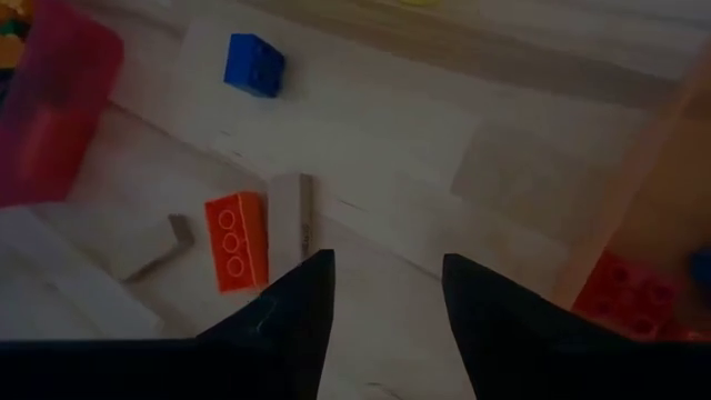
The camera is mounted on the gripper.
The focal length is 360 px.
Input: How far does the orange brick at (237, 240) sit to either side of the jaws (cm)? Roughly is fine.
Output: left by 9
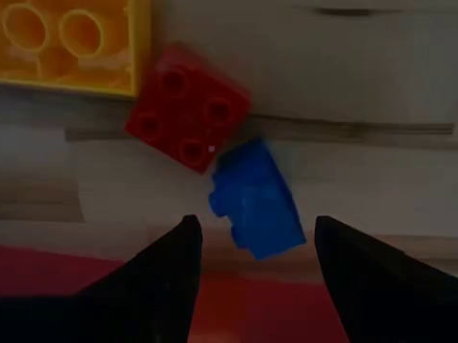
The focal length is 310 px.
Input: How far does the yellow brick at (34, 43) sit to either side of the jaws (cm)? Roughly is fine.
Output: left by 7
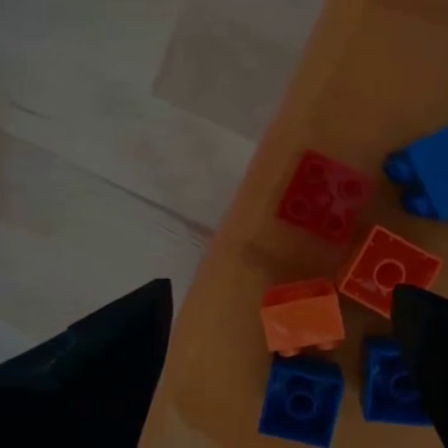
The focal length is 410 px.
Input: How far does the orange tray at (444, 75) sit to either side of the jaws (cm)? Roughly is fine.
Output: right by 8
